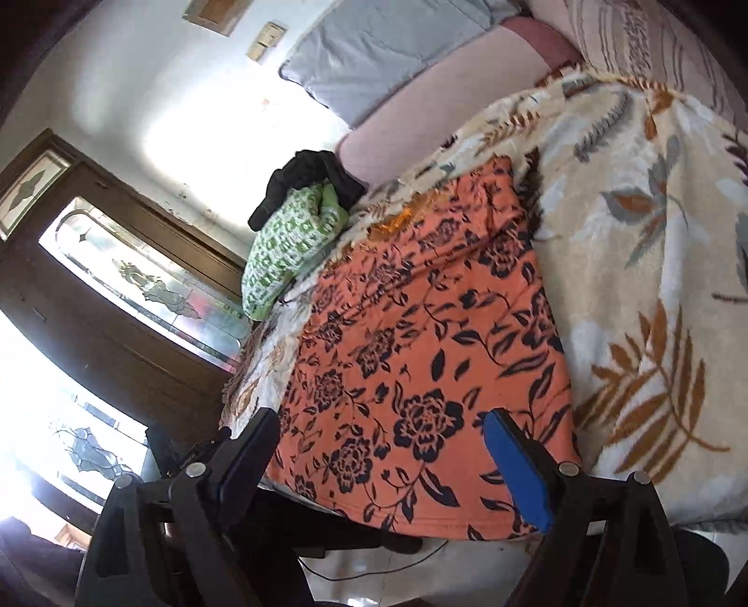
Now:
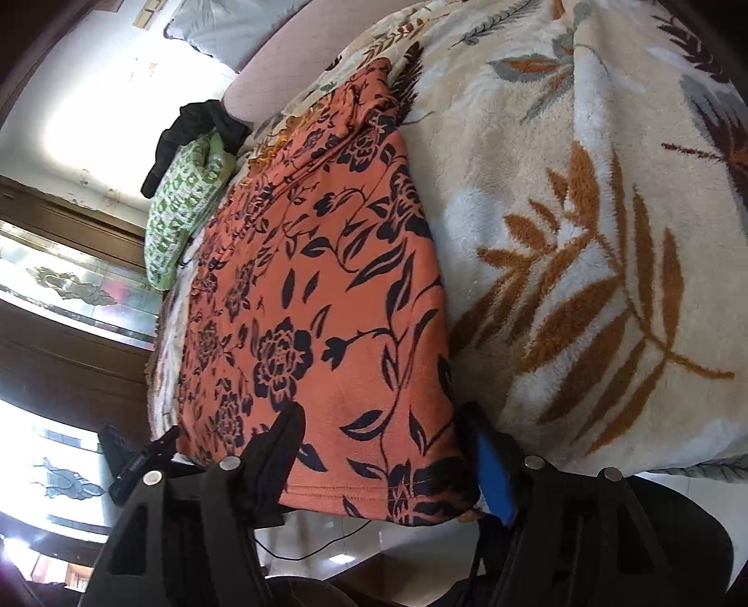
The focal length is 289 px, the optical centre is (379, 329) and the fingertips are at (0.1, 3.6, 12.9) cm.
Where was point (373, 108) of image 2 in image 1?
[511, 219]
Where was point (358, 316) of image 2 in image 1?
[506, 399]
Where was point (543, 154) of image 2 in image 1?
[637, 299]
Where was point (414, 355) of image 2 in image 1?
[552, 433]
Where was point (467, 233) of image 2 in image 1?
[586, 353]
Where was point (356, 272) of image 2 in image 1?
[505, 366]
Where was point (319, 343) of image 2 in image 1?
[470, 414]
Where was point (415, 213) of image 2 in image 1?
[554, 332]
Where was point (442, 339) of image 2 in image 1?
[571, 425]
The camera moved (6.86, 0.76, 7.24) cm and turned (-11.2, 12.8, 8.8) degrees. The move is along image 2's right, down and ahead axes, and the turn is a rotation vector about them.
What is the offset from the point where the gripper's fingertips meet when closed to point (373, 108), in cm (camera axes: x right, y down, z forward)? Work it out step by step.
Match in image 1: (511, 219)
Lens distortion: too large to triangulate
Estimated depth ≈ 21.5 cm
Right of the camera ≈ -0.6 cm
Down from the camera ≈ -21.1 cm
From the fingertips = (right, down, depth) - fingertips = (-0.6, -21.1, 21.5) - (0.1, 3.6, 12.9) = (-0.7, -24.7, 8.6) cm
Is that point where the fingertips would close? no
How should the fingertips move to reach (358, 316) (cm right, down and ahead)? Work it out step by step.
Match in image 1: (506, 399)
Lens distortion: too large to triangulate
Estimated depth ≈ 16.4 cm
Right of the camera = (x - centre x) · depth / focal length = (358 - 379) · 16.4 / 289 = -1.2 cm
Down from the camera = (y - centre y) · depth / focal length = (316 - 329) · 16.4 / 289 = -0.7 cm
From the fingertips = (right, down, depth) - fingertips = (-1.2, -0.7, 16.4) - (0.1, 3.6, 12.9) = (-1.3, -4.3, 3.5) cm
Is that point where the fingertips would close? no
